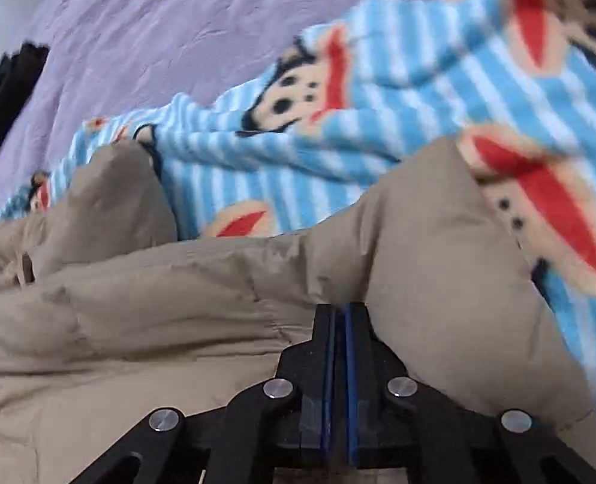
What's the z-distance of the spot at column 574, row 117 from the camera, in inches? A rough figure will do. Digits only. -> 4
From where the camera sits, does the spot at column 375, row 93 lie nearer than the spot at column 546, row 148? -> no
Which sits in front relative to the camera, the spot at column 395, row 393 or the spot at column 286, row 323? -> spot at column 395, row 393
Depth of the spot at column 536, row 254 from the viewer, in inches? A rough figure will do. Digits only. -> 4
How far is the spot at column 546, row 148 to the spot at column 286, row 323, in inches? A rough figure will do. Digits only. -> 4
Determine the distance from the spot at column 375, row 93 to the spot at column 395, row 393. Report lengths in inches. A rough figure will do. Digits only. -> 5
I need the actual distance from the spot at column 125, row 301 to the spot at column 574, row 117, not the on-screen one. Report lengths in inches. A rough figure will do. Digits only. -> 7
